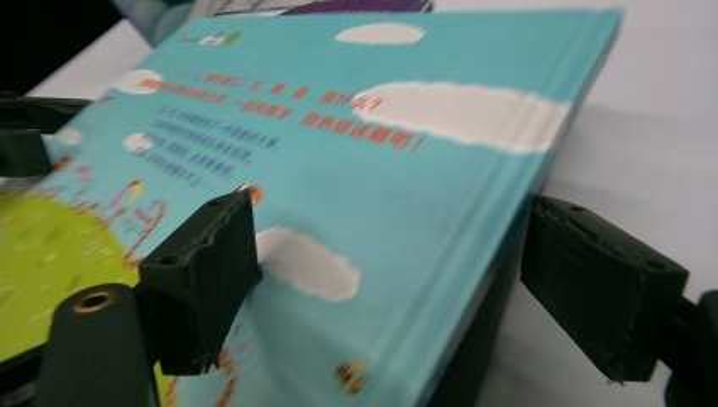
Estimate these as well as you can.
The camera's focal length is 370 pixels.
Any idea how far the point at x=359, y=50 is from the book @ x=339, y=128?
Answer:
Estimated: 0.057 metres.
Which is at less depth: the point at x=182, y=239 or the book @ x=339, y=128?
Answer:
The point at x=182, y=239 is nearer the lens.
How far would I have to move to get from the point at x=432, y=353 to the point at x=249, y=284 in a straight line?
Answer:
I'd say 0.046 metres.
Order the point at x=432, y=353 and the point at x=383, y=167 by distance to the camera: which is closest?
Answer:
Closer: the point at x=432, y=353
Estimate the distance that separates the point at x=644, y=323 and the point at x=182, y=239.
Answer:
Around 0.086 metres.
